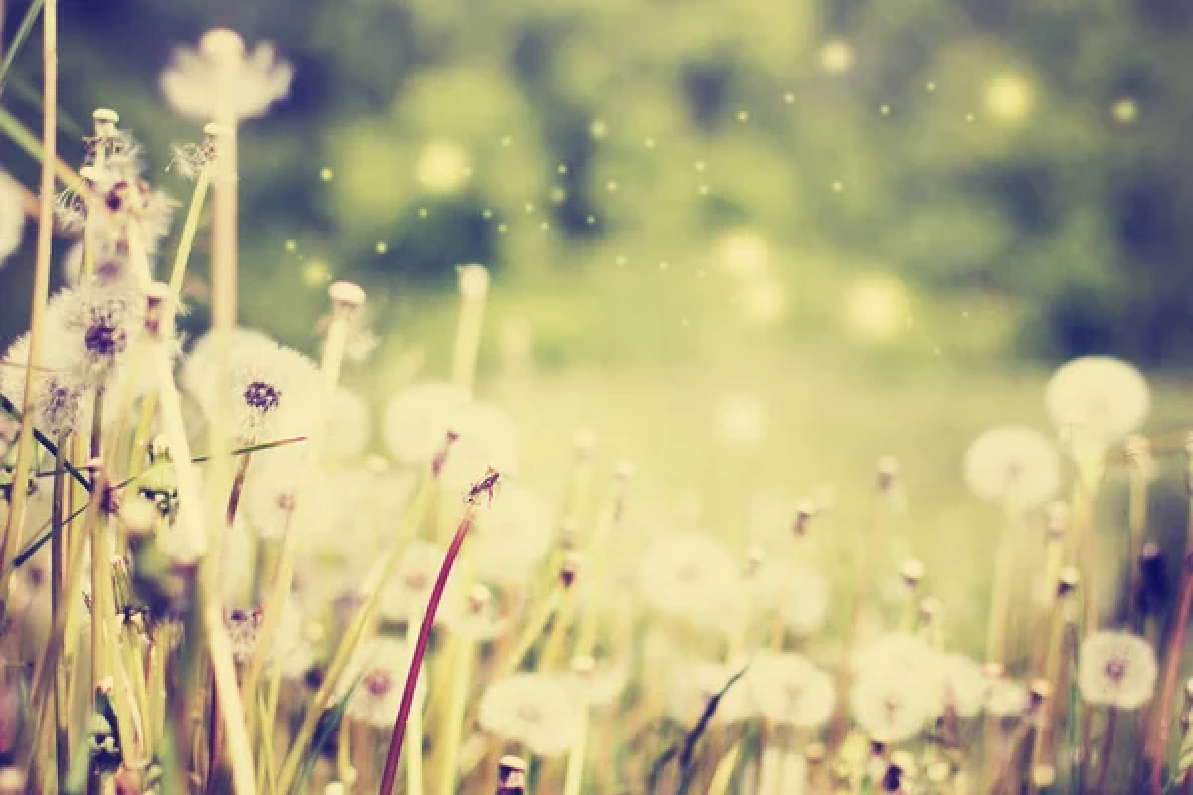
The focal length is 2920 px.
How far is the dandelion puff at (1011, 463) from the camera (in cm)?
146.2
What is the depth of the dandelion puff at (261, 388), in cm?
117.2
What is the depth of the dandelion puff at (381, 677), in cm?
127.0
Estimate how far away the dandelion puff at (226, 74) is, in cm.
113.8
